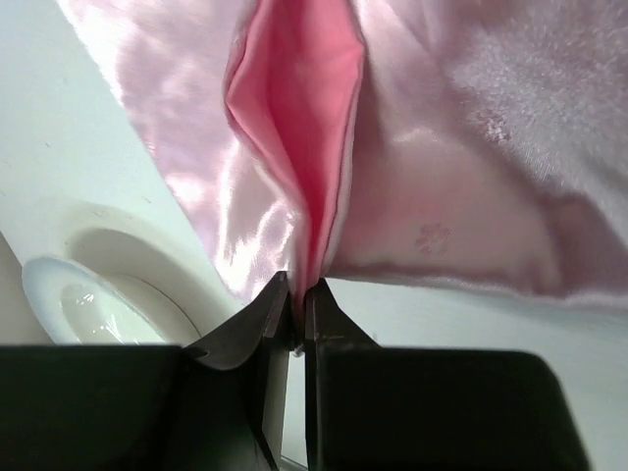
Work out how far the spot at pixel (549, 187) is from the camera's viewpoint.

~135 mm.

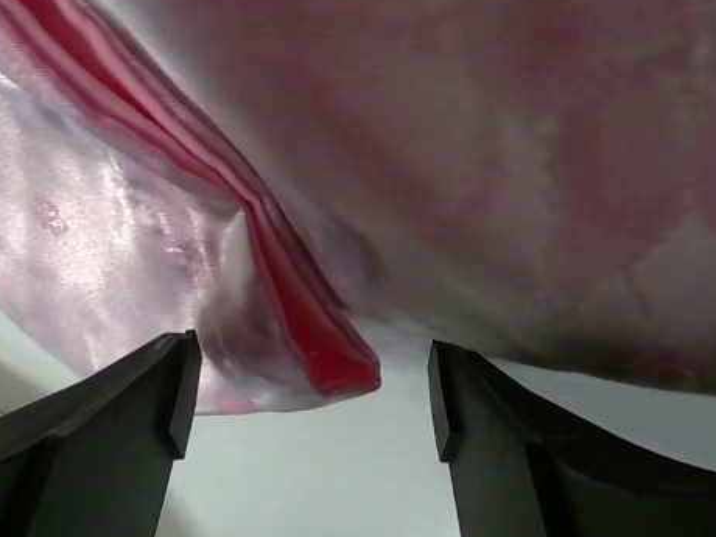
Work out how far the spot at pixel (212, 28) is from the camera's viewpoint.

~114 mm.

